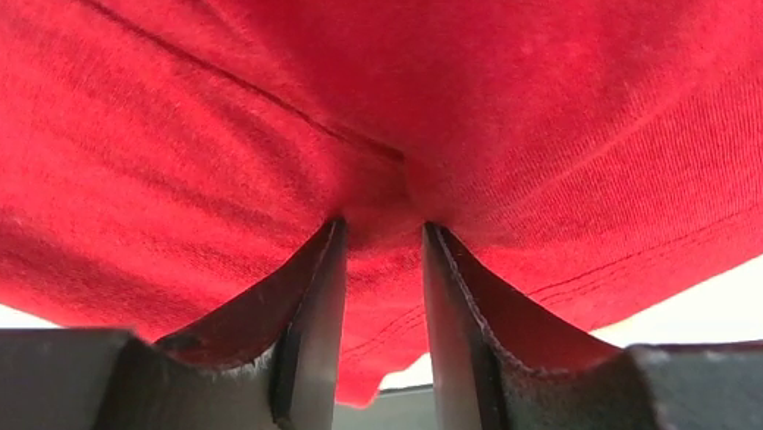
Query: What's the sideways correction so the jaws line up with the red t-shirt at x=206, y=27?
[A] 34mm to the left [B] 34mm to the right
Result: [A] 34mm to the left
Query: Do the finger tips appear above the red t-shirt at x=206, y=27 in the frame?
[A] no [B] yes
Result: [A] no
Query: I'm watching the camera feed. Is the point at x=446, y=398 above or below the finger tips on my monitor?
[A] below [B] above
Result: [A] below
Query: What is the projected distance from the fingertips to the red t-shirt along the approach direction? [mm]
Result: 10mm
